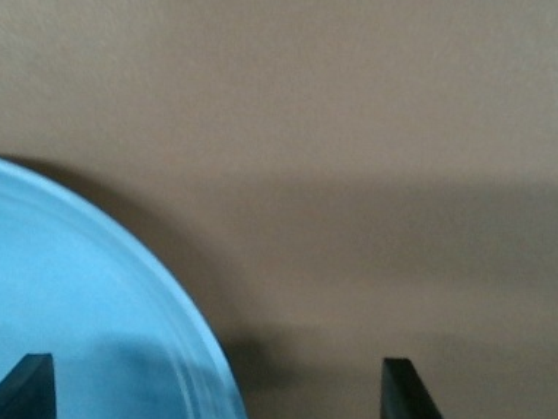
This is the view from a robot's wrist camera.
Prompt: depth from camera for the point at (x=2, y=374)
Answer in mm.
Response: 174mm

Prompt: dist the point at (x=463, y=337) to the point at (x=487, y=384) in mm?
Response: 17mm

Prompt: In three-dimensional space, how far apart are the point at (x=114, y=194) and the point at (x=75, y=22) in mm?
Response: 53mm

